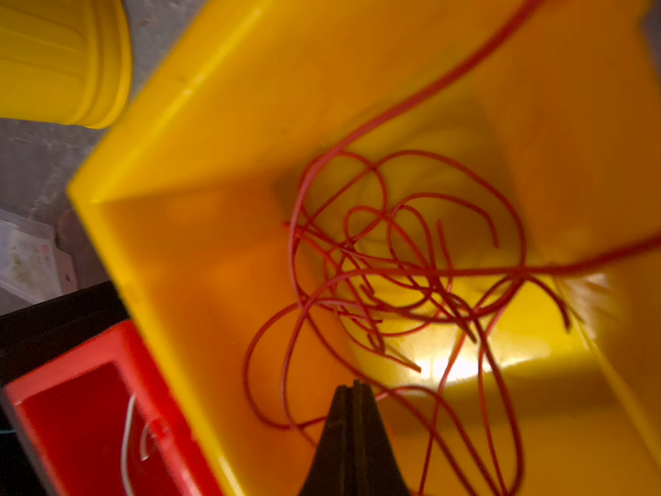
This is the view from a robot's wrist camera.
Please tell me the depth of the yellow bin at (216, 128) as seen from the camera.
=> Approximately 7.6 centimetres.
How far does the spot at (465, 380) lie from the point of view of this shot?
=> Somewhere near 12.7 centimetres.
Checking: how far is the yellow bin at (216, 128) from the spot at (42, 163)?
=> About 26.8 centimetres, straight-line.
What depth would a depth sensor at the camera report for the spot at (197, 281)?
=> 10.2 centimetres from the camera.
How much distance separates the camera from the spot at (456, 177)?
=> Around 10.9 centimetres.
Now find how far the spot at (237, 447) is from the spot at (403, 456).
=> Approximately 9.2 centimetres.
